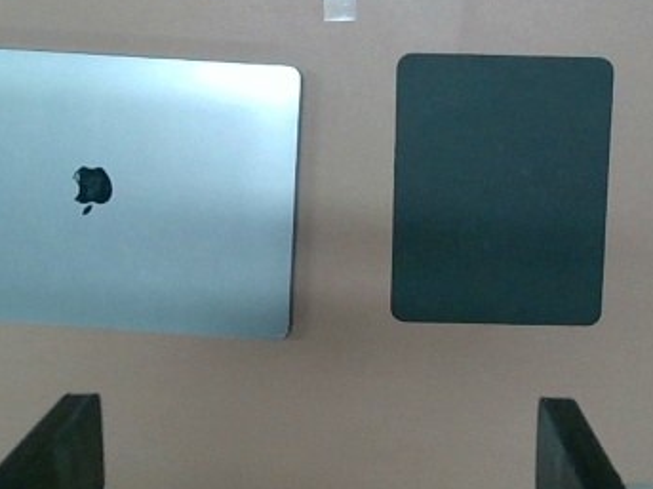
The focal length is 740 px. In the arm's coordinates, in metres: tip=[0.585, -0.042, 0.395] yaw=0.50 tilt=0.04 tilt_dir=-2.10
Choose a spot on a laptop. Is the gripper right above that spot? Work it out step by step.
Laptop: at (84, 189)
Spot straight below the gripper: (371, 161)
Gap right in the picture ≈ -0.216 m
Gap up in the picture ≈ -0.016 m
Picture right, in the arm's axes = (cos(yaw), sin(yaw)) = (cos(0.50), sin(0.50)) = (0.878, 0.479)
Picture up, in the arm's axes = (-sin(yaw), cos(yaw)) = (-0.479, 0.878)
Move = gap right × picture right + gap up × picture up = -0.216 × (0.878, 0.479) + (-0.016) × (-0.479, 0.878) = (-0.182, -0.118) m
Target = tip + move = (0.585, -0.042) + (-0.182, -0.118) = (0.403, -0.160) m
Length of the move = √((-0.182)² + (-0.118)²) = 0.217 m
Lined up (within 0.02 m)? 0.217 ≥ 0.02, so no
